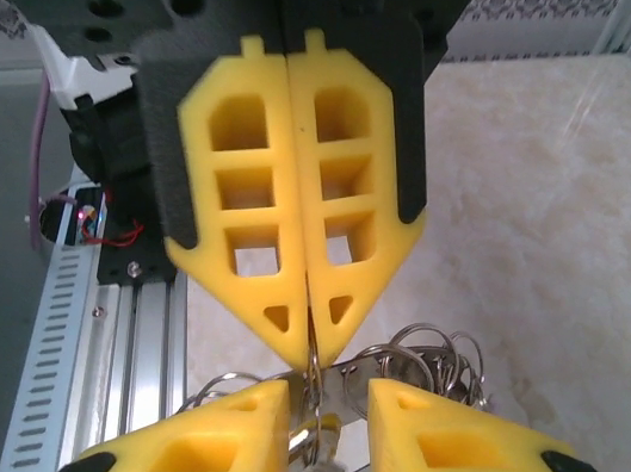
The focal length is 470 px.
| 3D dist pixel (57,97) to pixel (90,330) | 0.196 m |
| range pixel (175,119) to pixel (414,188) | 0.047 m |
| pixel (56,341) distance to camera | 0.402 m |
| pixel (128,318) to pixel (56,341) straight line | 0.059 m |
